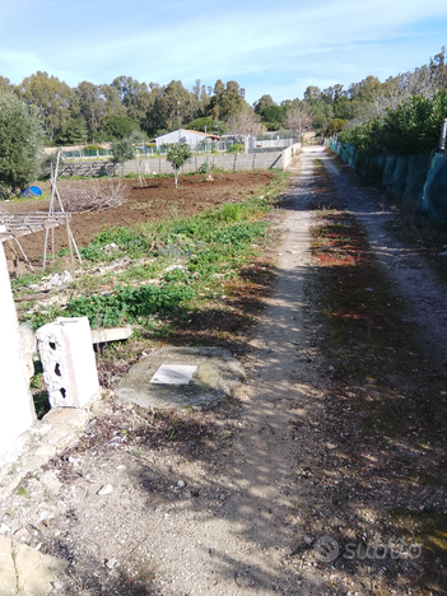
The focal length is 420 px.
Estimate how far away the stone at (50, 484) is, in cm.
312.5
